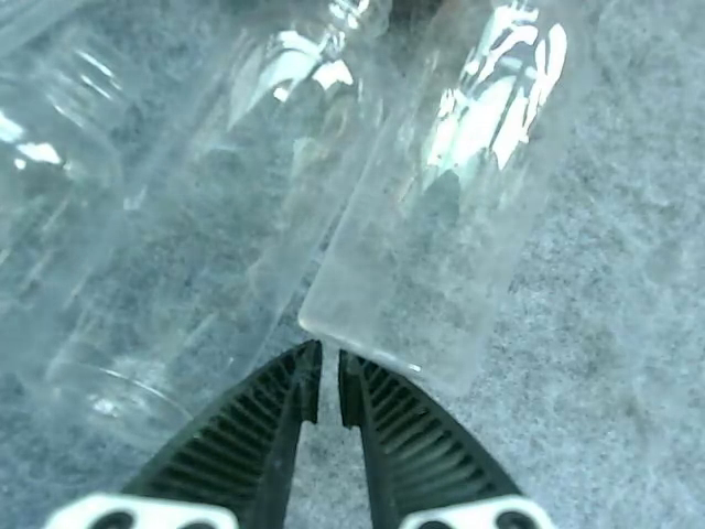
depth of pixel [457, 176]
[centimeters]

14.0 centimeters.

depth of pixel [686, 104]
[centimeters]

15.6 centimeters.

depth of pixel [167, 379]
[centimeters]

12.3 centimeters.

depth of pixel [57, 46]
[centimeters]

12.4 centimeters.

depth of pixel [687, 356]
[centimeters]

15.0 centimeters.

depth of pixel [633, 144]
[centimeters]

15.1 centimeters.

